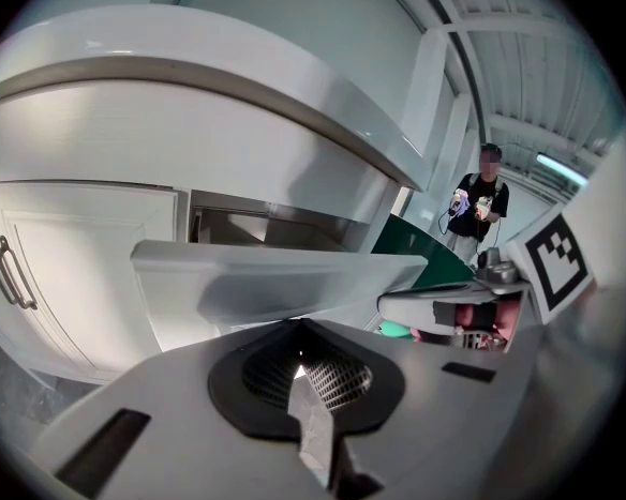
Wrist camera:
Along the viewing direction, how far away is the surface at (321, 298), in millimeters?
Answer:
119 millimeters or so.
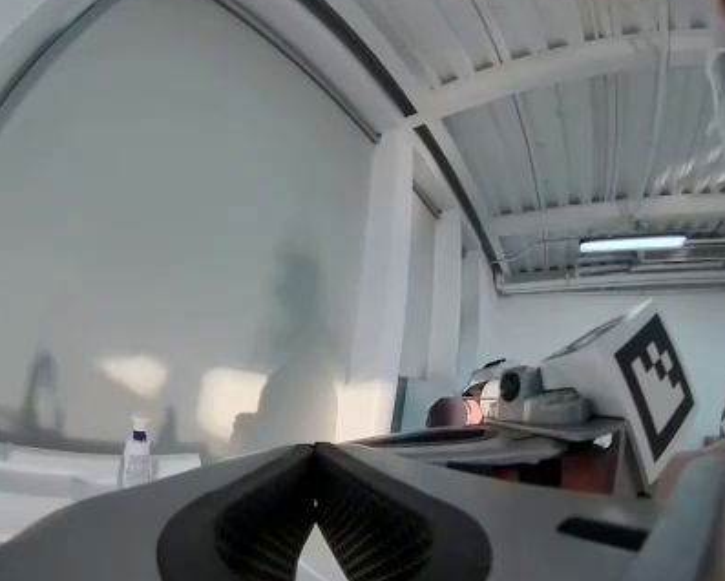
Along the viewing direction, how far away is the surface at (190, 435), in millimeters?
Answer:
598 millimeters or so.
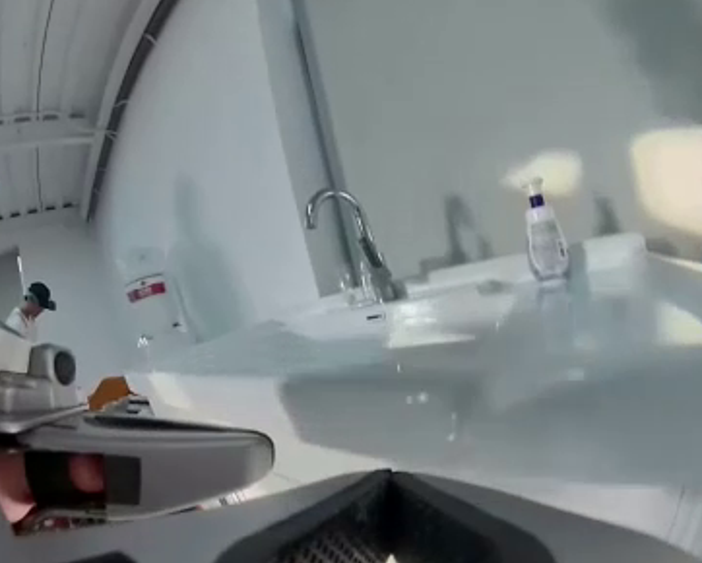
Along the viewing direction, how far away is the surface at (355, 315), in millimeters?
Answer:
609 millimeters or so.
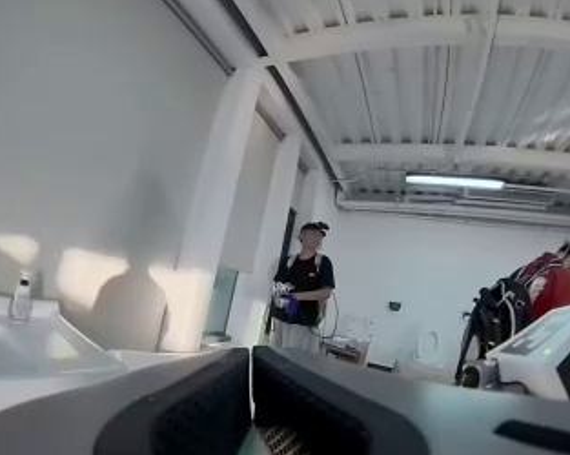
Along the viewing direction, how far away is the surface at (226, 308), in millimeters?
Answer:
2314 millimeters or so.
